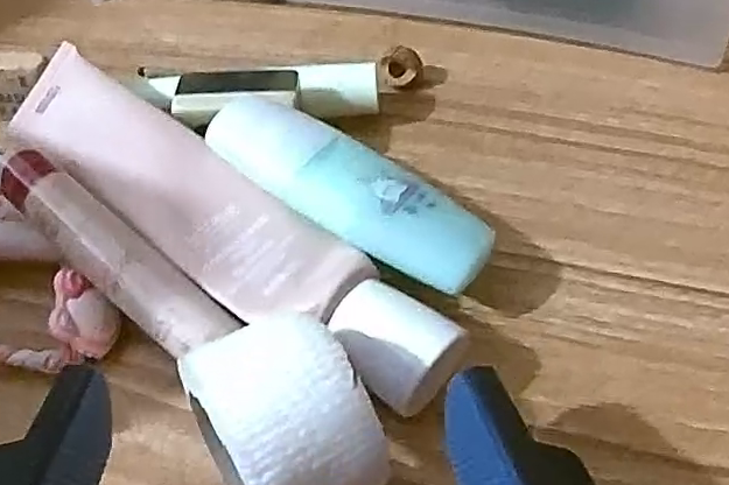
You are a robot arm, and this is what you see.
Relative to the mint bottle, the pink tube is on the left in the image.
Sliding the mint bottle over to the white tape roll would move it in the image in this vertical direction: down.
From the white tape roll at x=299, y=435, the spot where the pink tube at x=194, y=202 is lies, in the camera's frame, 2.2 centimeters left, 3.7 centimeters up and 5.6 centimeters forward.
